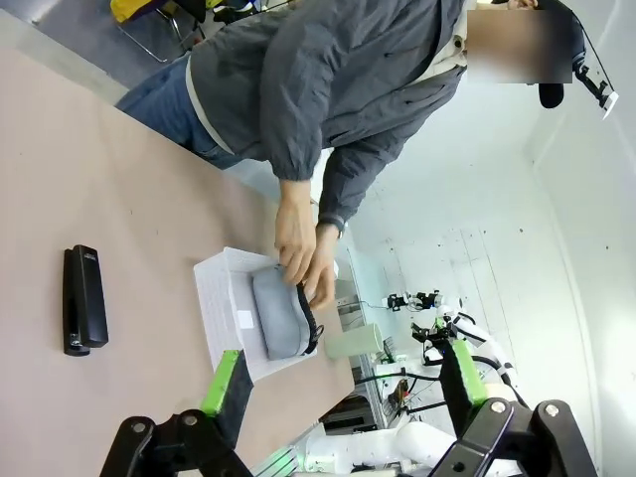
In terms of distance to the camera, between the spot at pixel (158, 167) and the stapler at (84, 299) the larger belongs to the spot at pixel (158, 167).
Given the spot at pixel (176, 391) and the spot at pixel (68, 371), the farther one from the lens is the spot at pixel (176, 391).
Comparing the spot at pixel (11, 188) and the spot at pixel (423, 18), the more distant object is the spot at pixel (423, 18).
